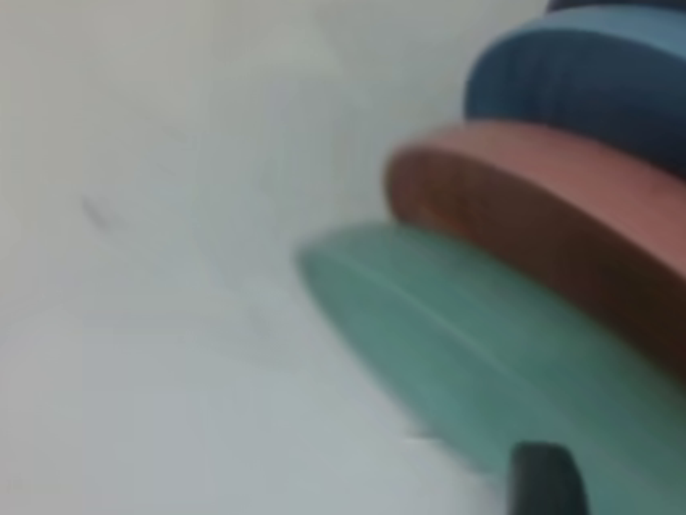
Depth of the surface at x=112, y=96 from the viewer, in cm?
40.6 cm, roughly.
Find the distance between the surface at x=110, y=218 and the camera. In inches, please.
Around 15.7 in.
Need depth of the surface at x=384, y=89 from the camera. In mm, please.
The depth is 401 mm.
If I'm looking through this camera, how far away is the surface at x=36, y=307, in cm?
It's 39.5 cm away.
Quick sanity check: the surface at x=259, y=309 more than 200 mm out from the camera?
Yes.
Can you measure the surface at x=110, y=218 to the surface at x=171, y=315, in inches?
approx 1.8 in
